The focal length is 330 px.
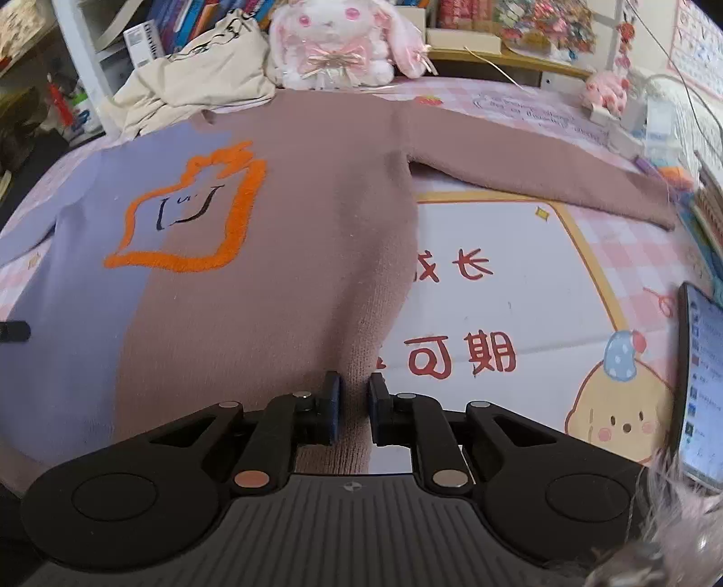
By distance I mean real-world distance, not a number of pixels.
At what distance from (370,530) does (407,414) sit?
0.05 meters

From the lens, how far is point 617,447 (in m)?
0.13

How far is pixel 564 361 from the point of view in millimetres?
171

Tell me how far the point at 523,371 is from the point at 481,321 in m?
0.04

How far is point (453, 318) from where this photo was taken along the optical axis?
19.5 cm

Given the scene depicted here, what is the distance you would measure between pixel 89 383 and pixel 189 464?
0.637 ft

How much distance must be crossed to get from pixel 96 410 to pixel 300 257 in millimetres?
178

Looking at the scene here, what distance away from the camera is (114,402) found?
0.540 ft

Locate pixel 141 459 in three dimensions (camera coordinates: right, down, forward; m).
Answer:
(-0.044, 0.034, 0.056)

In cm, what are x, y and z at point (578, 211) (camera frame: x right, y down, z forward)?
(20.2, -7.9, 24.2)

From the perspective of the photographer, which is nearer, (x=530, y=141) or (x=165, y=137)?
(x=530, y=141)

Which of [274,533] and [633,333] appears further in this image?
[633,333]

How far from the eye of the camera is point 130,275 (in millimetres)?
229

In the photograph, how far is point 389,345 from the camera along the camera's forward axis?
0.19 meters

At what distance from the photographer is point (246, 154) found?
1.021 ft

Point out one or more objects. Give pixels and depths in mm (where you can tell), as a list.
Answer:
- mauve sleeve (542,167): 271 mm
- lit phone (703,389)
- sweater (280,271): 217 mm

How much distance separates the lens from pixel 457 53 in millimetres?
414

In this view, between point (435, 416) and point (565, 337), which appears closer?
point (435, 416)
